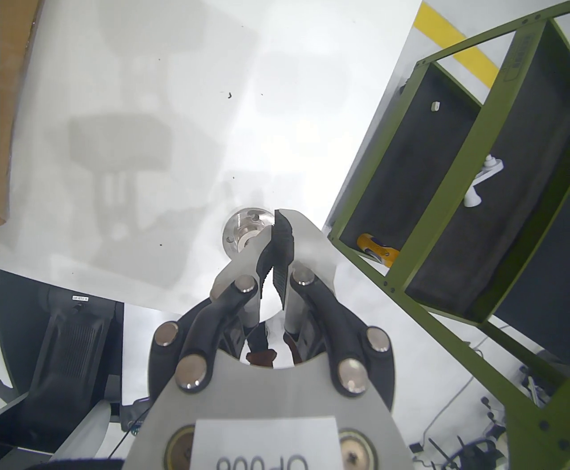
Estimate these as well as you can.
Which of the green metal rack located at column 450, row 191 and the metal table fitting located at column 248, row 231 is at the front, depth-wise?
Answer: The metal table fitting is closest.
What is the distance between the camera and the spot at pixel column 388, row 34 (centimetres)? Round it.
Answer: Depth: 16 cm.
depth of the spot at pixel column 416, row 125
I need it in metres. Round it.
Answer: 0.68 m or so.
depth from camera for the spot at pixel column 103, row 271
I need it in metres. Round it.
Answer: It's roughly 0.19 m from the lens.
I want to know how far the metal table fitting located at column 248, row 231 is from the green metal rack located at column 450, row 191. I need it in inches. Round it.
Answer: About 18 in apart.
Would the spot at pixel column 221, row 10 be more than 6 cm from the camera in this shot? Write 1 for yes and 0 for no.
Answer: 1
